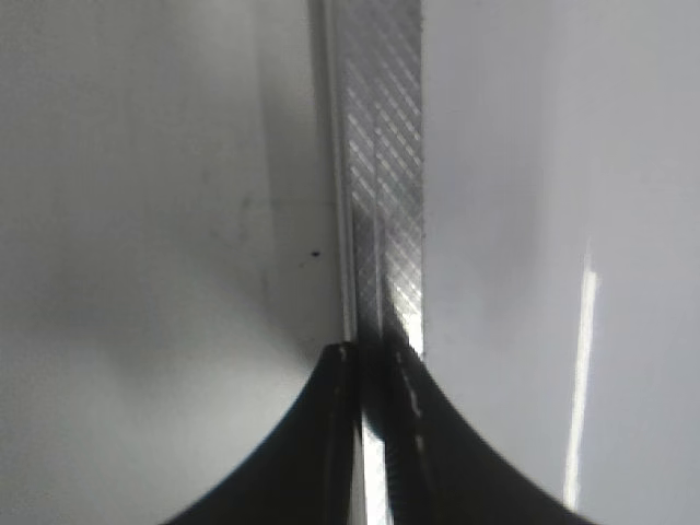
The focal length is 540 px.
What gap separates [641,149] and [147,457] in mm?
129

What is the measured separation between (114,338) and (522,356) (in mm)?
91

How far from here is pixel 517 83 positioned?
0.108m

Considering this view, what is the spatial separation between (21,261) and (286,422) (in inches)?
2.29

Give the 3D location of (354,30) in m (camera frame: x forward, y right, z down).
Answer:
(0.093, 0.001, -0.037)

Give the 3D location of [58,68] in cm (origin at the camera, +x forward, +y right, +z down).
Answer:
(9.2, -4.9, -3.0)

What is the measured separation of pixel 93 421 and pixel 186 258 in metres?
0.042

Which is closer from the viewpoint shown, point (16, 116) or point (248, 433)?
point (16, 116)

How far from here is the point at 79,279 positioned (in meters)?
0.103

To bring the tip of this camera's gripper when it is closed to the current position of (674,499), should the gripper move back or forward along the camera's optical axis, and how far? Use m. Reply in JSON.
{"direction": "forward", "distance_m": 0.039}

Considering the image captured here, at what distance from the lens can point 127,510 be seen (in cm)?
12.3

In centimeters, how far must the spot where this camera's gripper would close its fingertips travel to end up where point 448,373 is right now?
2.2

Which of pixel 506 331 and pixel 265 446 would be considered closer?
pixel 265 446

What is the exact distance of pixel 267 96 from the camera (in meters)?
0.100

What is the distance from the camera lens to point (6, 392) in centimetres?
10.9

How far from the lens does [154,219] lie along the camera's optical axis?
0.336 ft

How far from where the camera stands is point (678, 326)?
137 millimetres

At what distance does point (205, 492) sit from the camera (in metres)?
0.127

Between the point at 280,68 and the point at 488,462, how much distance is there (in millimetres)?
74

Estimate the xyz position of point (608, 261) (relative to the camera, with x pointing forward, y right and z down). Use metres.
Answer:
(0.126, 0.060, 0.004)

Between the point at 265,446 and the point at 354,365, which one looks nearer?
the point at 265,446

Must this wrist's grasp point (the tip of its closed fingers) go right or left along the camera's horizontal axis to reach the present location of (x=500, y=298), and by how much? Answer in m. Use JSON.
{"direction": "right", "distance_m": 0.032}

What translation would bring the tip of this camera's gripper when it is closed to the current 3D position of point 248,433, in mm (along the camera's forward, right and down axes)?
(5, -26, 8)

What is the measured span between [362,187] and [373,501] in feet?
0.239

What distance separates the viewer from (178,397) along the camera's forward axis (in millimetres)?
116
